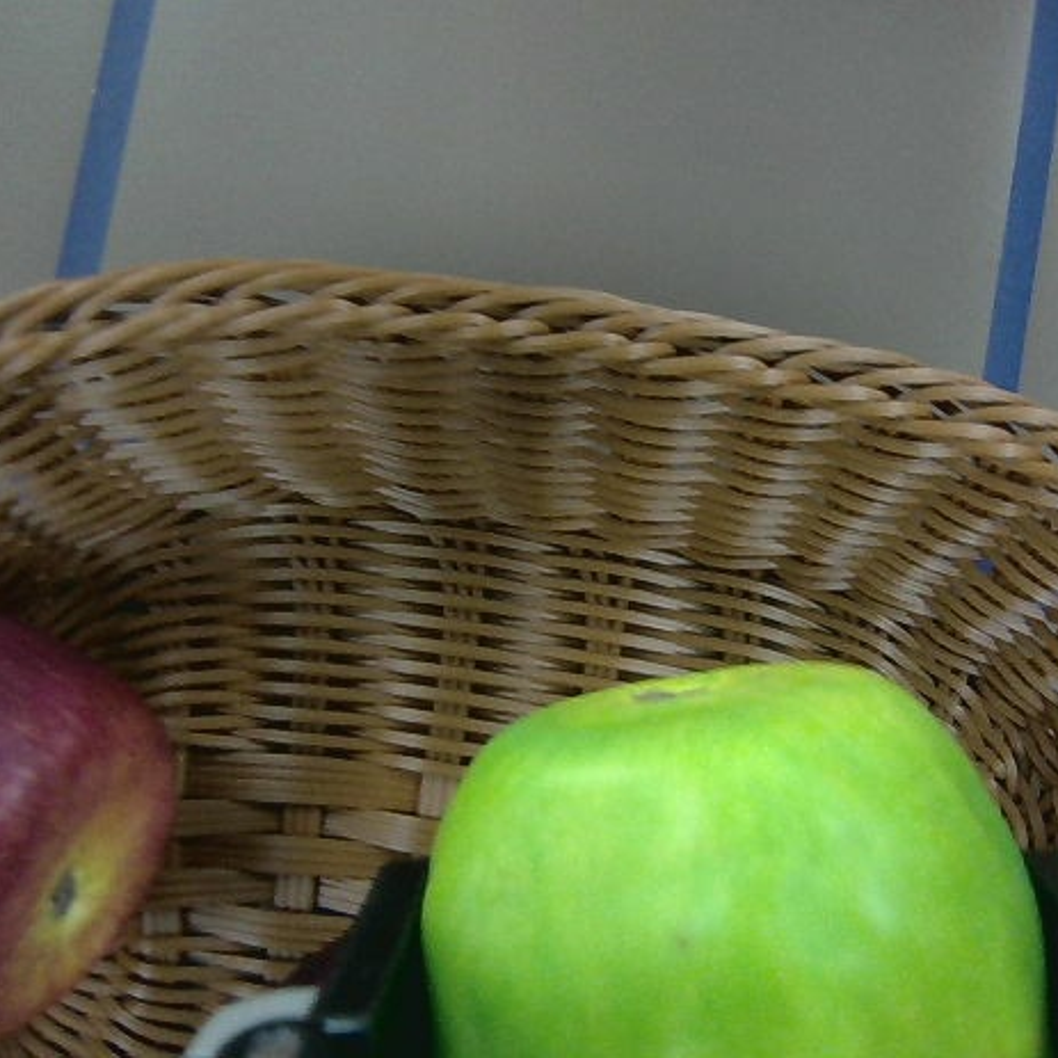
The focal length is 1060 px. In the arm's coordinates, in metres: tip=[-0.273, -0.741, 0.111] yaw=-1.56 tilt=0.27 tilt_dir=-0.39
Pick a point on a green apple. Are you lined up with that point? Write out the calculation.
Green apple: at (734, 862)
Where the gripper would land: (722, 892)
Offset right in the image ≈ -0.005 m
Offset up in the image ≈ 0.012 m
Image right, in the arm's axes = (cos(yaw), sin(yaw)) = (cos(-1.56), sin(-1.56)) = (0.011, -1.000)
Image up, in the arm's axes = (-sin(yaw), cos(yaw)) = (1.000, 0.011)
Move = offset right × image right + offset up × image up = -0.005 × (0.011, -1.000) + 0.012 × (1.000, 0.011) = (0.012, 0.005) m
Goal = tip + move = (-0.273, -0.741) + (0.012, 0.005) = (-0.261, -0.736) m
Distance to move = √(0.012² + 0.005²) = 0.013 m
Lined up (within 0.02 m)? 0.013 < 0.02, so yes
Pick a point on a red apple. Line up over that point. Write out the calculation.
Red apple: at (42, 789)
Where the gripper would land: (722, 892)
Offset right in the image ≈ -0.112 m
Offset up in the image ≈ 0.015 m
Image right, in the arm's axes = (cos(yaw), sin(yaw)) = (cos(-1.56), sin(-1.56)) = (0.011, -1.000)
Image up, in the arm's axes = (-sin(yaw), cos(yaw)) = (1.000, 0.011)
Move = offset right × image right + offset up × image up = -0.112 × (0.011, -1.000) + 0.015 × (1.000, 0.011) = (0.014, 0.112) m
Goal = tip + move = (-0.273, -0.741) + (0.014, 0.112) = (-0.259, -0.629) m
Distance to move = √(0.014² + 0.112²) = 0.113 m
Already lined up (within 0.02 m)? 0.113 ≥ 0.02, so no
